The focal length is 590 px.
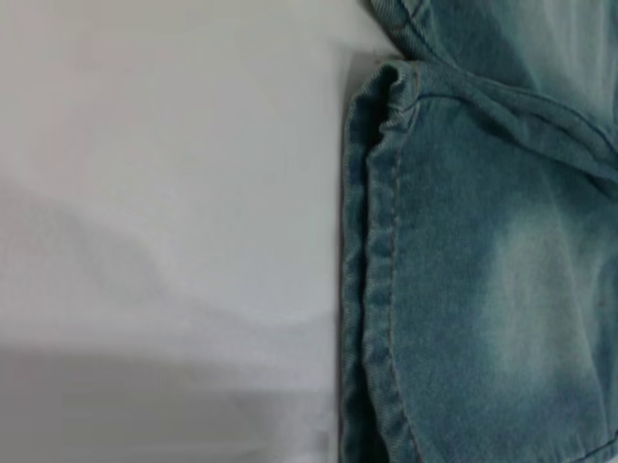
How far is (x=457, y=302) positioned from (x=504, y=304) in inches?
1.76

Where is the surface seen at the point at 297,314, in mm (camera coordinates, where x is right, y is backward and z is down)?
(-1, -190, 26)

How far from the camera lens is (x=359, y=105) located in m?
0.205

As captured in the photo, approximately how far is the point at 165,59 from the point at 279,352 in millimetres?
93

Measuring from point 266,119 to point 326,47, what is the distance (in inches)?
1.50

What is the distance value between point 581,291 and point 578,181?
0.219ft

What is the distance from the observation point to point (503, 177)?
285 mm

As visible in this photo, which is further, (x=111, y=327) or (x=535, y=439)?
(x=535, y=439)

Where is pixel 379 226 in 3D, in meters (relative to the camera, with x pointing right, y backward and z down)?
(0.028, -0.212, -0.003)

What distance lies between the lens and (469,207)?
261 mm

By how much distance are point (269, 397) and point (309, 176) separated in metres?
0.071

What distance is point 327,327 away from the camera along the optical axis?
0.656 feet

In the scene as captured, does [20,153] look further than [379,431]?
No

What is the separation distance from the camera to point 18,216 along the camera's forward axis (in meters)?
0.128

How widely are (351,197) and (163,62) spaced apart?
8.1 centimetres

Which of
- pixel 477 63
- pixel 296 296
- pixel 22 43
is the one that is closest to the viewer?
pixel 22 43

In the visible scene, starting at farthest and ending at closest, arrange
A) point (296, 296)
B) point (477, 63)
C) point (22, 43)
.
1. point (477, 63)
2. point (296, 296)
3. point (22, 43)

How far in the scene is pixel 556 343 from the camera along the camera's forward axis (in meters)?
0.332

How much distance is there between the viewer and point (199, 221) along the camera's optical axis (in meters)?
0.162

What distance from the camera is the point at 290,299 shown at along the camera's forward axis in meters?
0.187

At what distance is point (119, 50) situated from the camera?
5.65 inches

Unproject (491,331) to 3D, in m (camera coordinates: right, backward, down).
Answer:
(0.089, -0.279, 0.046)
